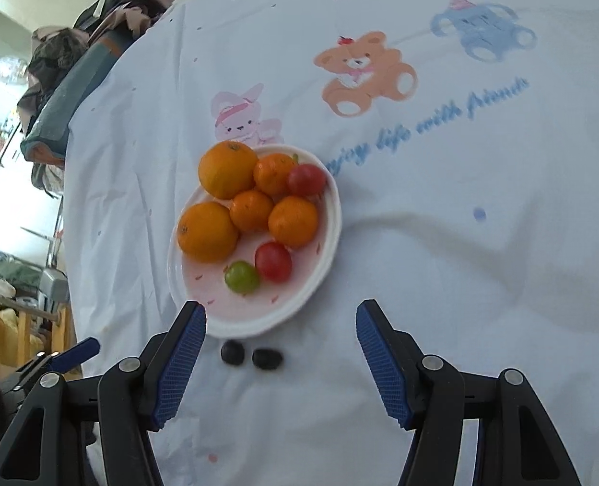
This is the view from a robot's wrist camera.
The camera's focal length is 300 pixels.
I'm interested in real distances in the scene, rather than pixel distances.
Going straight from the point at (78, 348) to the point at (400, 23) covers 500 millimeters.
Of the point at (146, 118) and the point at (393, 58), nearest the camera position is the point at (393, 58).
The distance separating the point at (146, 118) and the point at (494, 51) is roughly 541 millimeters.
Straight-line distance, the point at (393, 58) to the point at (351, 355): 295 millimeters.
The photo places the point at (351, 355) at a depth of 203 millimeters.
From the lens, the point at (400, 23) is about 272 millimeters away.
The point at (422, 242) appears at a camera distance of 207 millimeters.
